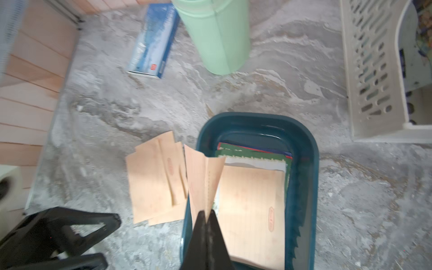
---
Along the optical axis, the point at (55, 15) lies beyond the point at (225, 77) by 18 centimeters.
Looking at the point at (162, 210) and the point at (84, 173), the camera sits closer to the point at (162, 210).
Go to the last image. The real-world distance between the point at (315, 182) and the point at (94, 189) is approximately 47 centimeters.
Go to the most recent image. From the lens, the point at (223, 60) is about 28 centimeters away.
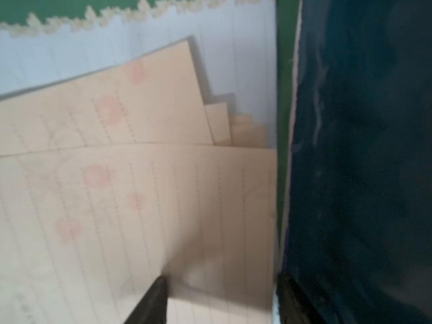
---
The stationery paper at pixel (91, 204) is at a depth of 9 centimeters.
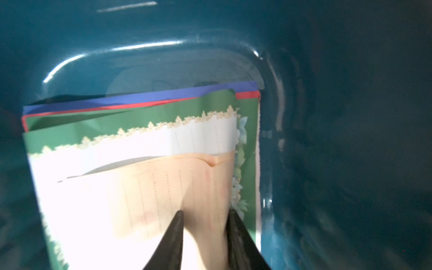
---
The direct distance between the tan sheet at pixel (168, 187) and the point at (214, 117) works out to 4 centimeters.
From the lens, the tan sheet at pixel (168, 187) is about 8 centimeters away.
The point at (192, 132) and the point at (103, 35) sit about 6 centimeters from each other.
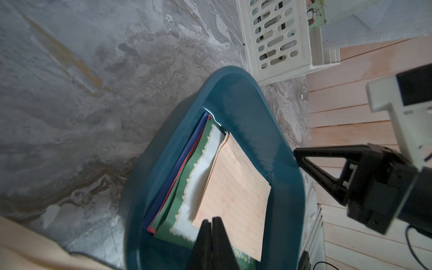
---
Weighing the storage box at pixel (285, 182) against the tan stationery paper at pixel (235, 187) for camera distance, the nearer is the tan stationery paper.
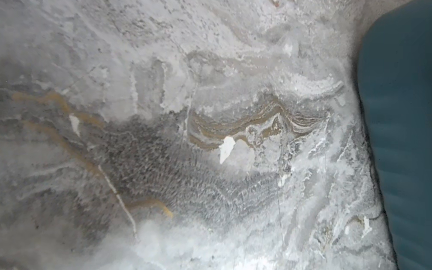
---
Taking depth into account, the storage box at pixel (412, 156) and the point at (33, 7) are 18 centimeters apart.
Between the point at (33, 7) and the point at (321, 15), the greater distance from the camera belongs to the point at (321, 15).
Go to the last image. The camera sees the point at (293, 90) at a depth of 16 centimeters.
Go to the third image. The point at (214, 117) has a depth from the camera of 7 centimeters.
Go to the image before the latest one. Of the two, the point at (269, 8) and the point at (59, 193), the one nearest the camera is the point at (59, 193).
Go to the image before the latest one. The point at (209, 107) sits 17 centimeters from the camera.
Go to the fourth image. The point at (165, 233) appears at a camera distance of 13 centimeters.
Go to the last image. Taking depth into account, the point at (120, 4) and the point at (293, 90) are 9 centimeters apart.
